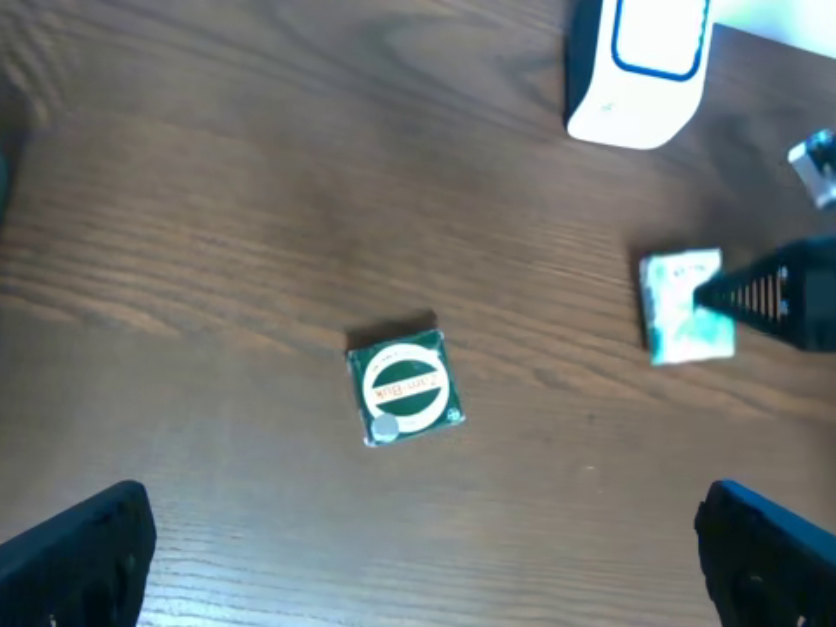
The width across the teal packet at 406,392 works out to 6 cm.
The z-distance from the camera to the teal packet at 406,392 is 36 cm.
